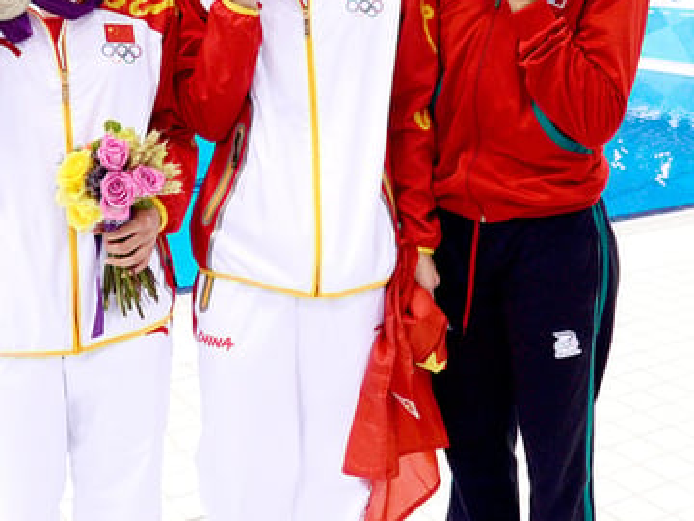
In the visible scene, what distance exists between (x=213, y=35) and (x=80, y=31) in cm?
20

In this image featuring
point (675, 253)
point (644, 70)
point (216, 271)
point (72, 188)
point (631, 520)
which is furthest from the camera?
point (644, 70)

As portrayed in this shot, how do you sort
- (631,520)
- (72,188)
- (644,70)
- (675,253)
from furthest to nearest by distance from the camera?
(644,70) > (675,253) > (631,520) > (72,188)

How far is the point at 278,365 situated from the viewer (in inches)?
65.1

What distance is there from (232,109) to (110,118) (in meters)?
0.19

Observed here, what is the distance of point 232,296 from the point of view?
5.44 feet

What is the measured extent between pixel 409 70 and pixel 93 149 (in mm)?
554

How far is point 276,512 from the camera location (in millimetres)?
1738

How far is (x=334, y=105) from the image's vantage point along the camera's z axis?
5.38ft

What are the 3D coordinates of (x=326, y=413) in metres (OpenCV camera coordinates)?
(-0.04, 0.26, 1.71)

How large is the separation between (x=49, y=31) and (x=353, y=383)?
2.44 ft

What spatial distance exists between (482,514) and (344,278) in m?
0.57

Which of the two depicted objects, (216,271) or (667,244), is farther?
(667,244)

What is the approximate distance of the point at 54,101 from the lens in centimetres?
147

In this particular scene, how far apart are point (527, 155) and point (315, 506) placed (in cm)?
68

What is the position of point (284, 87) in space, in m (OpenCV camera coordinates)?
(-0.10, -0.27, 1.62)

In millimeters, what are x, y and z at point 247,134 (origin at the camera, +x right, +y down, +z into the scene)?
(-162, -204, 1646)

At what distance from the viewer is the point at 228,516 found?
1.72 meters

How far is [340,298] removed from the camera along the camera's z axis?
167cm

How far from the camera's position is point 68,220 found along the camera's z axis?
4.77ft

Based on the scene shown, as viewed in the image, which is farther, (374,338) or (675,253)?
(675,253)

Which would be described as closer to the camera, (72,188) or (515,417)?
(72,188)

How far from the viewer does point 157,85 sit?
5.24 feet
